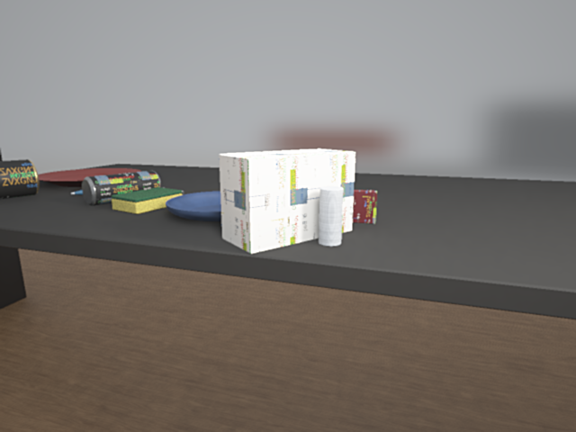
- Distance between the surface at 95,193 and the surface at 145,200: 11 cm
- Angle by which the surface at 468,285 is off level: 89°
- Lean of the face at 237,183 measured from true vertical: 0°
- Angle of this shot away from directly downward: 76°
